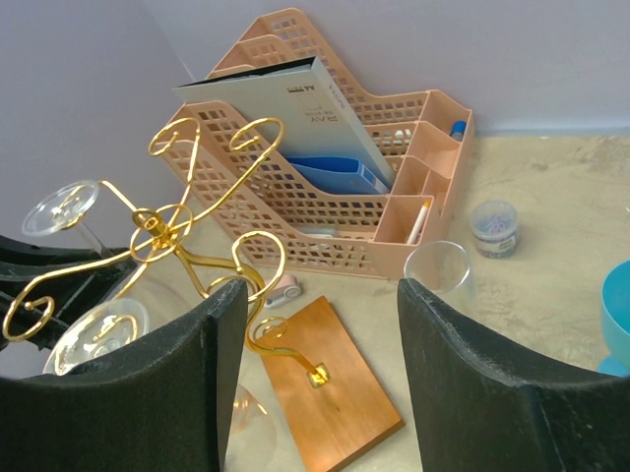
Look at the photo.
How far apart, point to point, are the peach perforated organizer at [274, 192] and the small jar at [494, 218]? Use cm. Just the number. 33.3
For a two-finger grasp, how wide is the small jar at [494, 218]? Use cm. Just the number. 5.5
Farther one, the small jar at [494, 218] or the peach perforated organizer? peach perforated organizer
